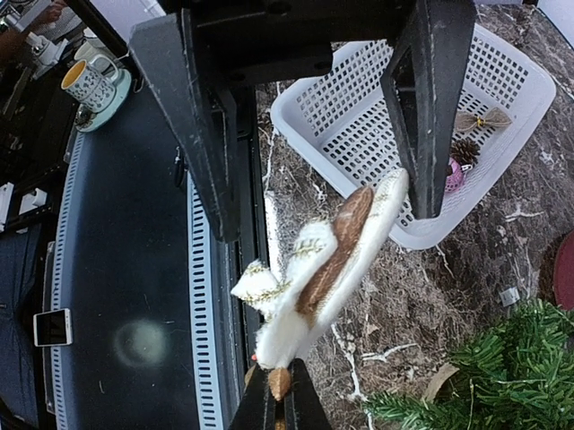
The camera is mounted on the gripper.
camera-to-spot at pixel <130, 391> distance: 409 millimetres.
greater camera distance (the spot at pixel <502, 326>, the spot at pixel <218, 340>): The spot at pixel <218, 340>.
farther from viewpoint the spot at pixel <143, 299> vs the spot at pixel <343, 30>: The spot at pixel <143, 299>.
the spot at pixel <177, 90> z-depth: 85 millimetres.
depth of the spot at pixel <205, 253>: 450 millimetres.
the spot at pixel <343, 30> ↔ the spot at pixel <218, 340> distance: 404 millimetres.
